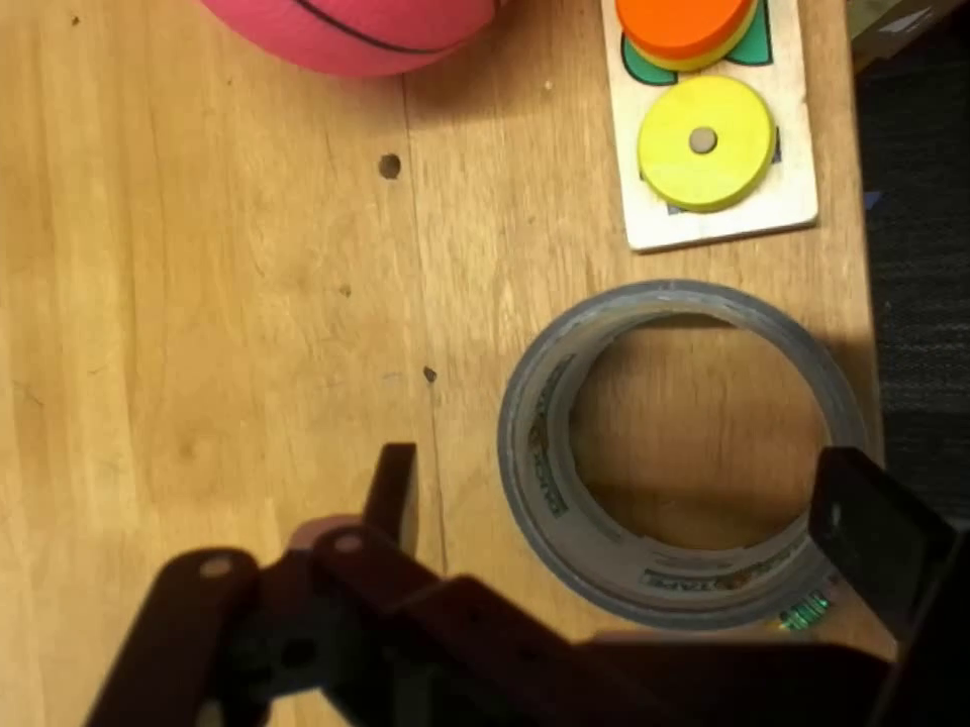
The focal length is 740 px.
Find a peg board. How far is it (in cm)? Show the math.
Pixel: (764, 64)
Edge pixels: (614, 126), (807, 107)
Size in pixels = sqrt((807 - 614)^2 + (126 - 107)^2) = 194 px
Actual size: about 5.4 cm
Depth = focal length * actual size / size in pixels = 740 * 5.4 / 194 = 20.6 cm
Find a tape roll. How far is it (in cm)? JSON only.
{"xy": [670, 587], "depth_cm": 20.1}
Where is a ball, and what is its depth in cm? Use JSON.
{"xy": [337, 36], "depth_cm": 19.4}
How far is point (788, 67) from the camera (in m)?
0.205
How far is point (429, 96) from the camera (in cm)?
26.4
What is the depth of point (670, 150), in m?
0.209
